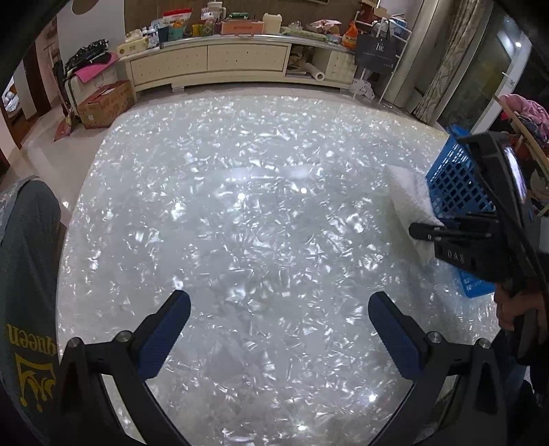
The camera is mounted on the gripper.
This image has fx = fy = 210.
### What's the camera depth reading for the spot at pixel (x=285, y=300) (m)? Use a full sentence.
The camera is separated from the spot at pixel (x=285, y=300) by 0.189 meters.

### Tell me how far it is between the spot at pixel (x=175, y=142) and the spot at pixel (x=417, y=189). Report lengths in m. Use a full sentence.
The 3D distance between the spot at pixel (x=175, y=142) and the spot at pixel (x=417, y=189) comes to 0.363 meters.

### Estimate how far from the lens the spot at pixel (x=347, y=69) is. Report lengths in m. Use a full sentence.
The depth of the spot at pixel (x=347, y=69) is 1.256 meters.

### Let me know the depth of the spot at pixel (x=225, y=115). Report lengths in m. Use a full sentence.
The distance from the camera to the spot at pixel (x=225, y=115) is 0.318 meters.

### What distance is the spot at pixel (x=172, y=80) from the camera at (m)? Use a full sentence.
Seen from the camera, the spot at pixel (x=172, y=80) lies at a depth of 1.036 meters.

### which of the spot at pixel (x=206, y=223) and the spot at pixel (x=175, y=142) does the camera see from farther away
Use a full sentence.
Between the spot at pixel (x=206, y=223) and the spot at pixel (x=175, y=142), the greater distance from the camera belongs to the spot at pixel (x=175, y=142).

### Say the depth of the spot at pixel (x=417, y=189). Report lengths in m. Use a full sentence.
The spot at pixel (x=417, y=189) lies at roughly 0.249 meters from the camera.

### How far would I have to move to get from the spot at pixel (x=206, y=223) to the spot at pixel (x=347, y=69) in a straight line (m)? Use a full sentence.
The distance of the spot at pixel (x=206, y=223) from the spot at pixel (x=347, y=69) is about 1.767 meters.

